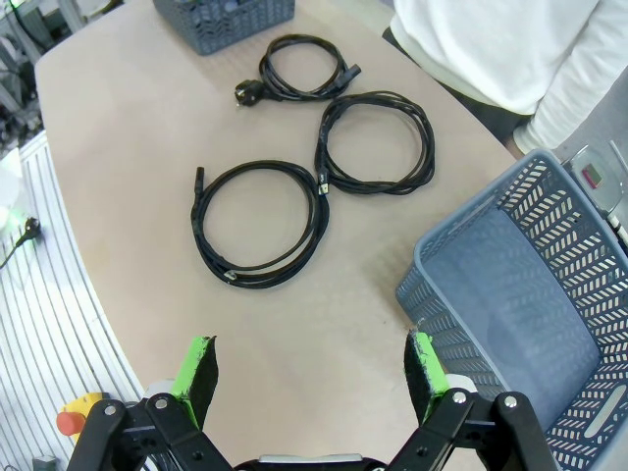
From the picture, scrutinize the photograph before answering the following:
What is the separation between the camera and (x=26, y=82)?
1714 mm

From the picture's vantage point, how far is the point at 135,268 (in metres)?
0.41

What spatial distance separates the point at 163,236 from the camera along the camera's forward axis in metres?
0.42

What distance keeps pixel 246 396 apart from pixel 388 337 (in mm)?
171

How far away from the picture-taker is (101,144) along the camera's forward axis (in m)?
0.47

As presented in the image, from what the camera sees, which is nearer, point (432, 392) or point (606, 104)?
point (432, 392)

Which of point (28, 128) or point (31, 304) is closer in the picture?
point (31, 304)

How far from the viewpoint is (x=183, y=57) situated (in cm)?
53.7

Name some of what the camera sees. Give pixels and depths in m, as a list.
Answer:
- round plug (299, 69): 0.523 m

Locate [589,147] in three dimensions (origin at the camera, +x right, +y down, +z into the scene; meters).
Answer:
(1.081, -0.380, 1.057)

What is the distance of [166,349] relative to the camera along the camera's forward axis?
0.38 metres

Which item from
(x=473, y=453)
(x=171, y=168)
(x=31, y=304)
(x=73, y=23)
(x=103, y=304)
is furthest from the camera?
(x=73, y=23)

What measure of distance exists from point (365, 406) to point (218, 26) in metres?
0.59

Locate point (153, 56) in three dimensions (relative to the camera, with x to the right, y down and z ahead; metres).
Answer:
(-0.295, -0.345, 0.541)

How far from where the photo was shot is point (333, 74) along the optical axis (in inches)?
20.44

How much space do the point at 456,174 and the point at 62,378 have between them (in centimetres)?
72.6

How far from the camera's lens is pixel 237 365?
1.222 feet

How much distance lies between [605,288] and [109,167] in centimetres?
69.4
